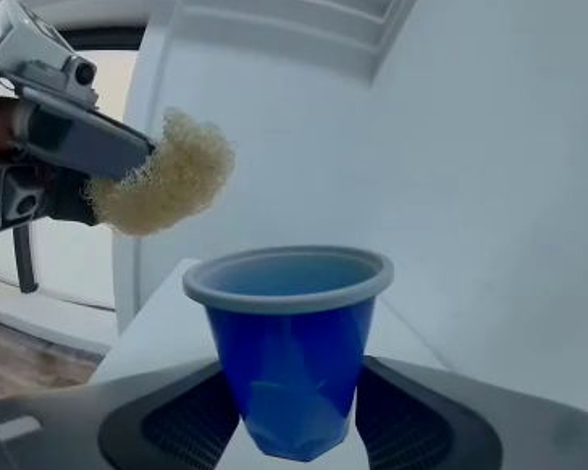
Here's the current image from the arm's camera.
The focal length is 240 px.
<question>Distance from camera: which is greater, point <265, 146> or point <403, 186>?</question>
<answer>Point <265, 146></answer>
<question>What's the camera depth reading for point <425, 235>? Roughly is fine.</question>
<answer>56 centimetres</answer>
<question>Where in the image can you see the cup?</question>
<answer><291, 339></answer>
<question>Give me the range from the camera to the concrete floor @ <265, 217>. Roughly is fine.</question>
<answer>Not in frame</answer>
